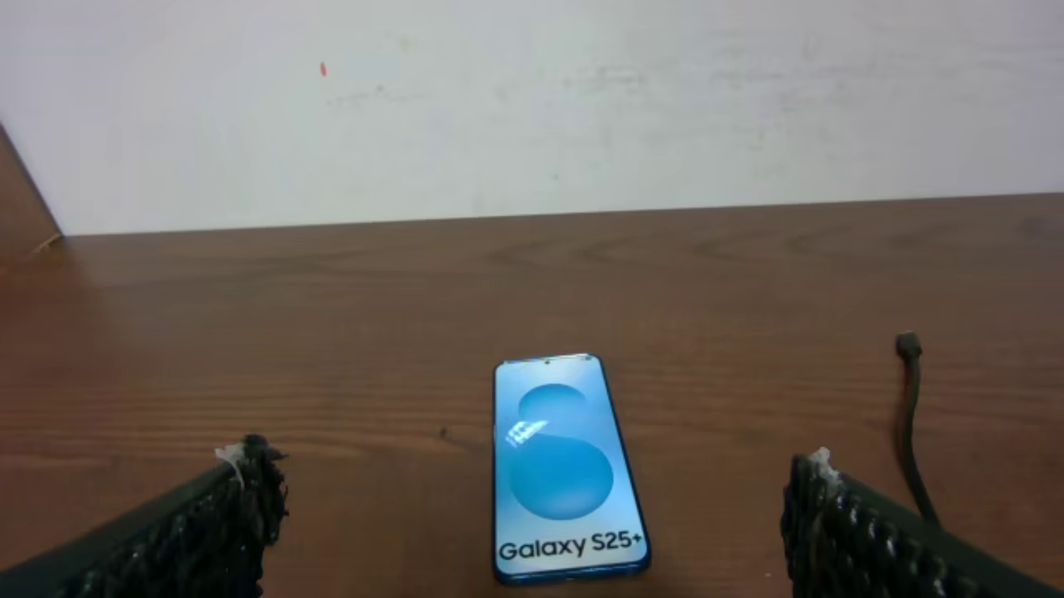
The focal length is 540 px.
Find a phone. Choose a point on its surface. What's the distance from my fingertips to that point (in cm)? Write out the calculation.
Where the fingertips would meet: at (531, 490), depth ≈ 9.5 cm
Phone: at (567, 522), depth ≈ 26.5 cm
Ahead = object depth − fingertip depth = 26.5 − 9.5 = 17.0 cm
Right of the fingertips ≈ 1.6 cm
Down from the fingertips ≈ 7.6 cm
Distance = √(ahead² + right² + down²) = √(17.0² + 1.6² + 7.6²) = 18.7 cm
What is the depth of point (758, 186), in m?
0.596
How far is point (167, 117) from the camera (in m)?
0.556
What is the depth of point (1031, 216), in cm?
55.8
